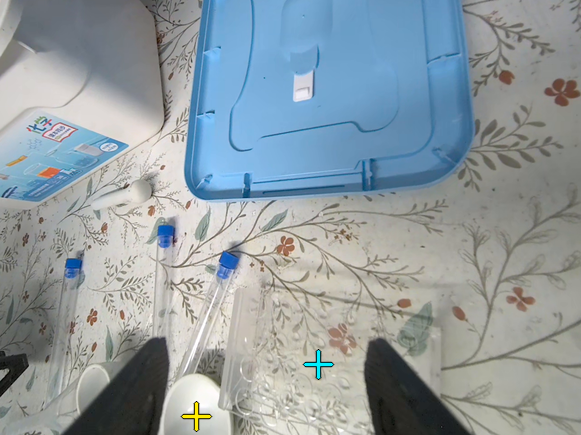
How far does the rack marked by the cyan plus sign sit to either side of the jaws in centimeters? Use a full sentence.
The side offset from the fingertips to the rack marked by the cyan plus sign works out to 3.9 cm right.
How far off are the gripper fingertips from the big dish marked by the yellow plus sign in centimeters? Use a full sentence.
The gap between the jaw tips and the big dish marked by the yellow plus sign is about 19.8 cm.
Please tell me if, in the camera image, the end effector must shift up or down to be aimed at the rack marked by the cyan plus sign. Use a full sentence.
To aim directly at the rack marked by the cyan plus sign, the end effector must shift, in its own camera frame, down.
